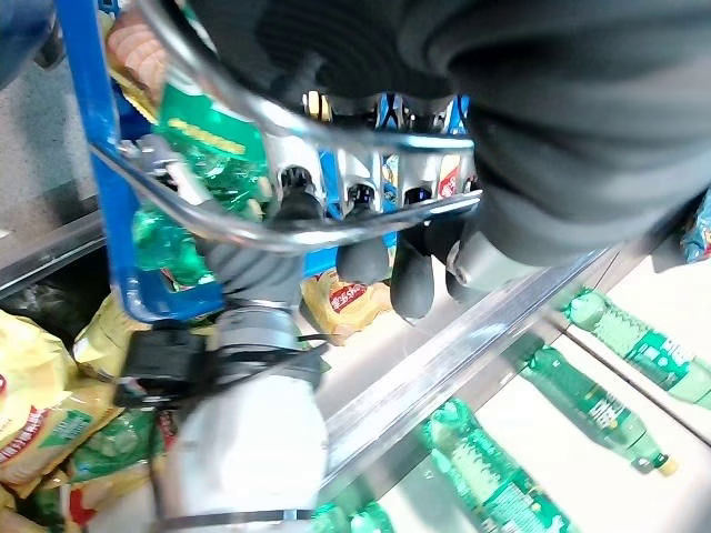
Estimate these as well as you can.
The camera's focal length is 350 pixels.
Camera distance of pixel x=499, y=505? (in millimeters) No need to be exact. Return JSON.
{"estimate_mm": 355}
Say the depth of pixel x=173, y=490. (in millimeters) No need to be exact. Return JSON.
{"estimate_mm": 149}
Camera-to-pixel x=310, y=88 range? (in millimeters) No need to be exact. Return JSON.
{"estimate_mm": 84}
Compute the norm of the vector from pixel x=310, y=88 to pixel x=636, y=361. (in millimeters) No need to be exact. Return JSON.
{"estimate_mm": 610}
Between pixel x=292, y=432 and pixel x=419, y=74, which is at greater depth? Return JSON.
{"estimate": "pixel x=292, y=432"}
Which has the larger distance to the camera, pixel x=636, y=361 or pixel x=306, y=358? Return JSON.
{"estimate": "pixel x=636, y=361"}
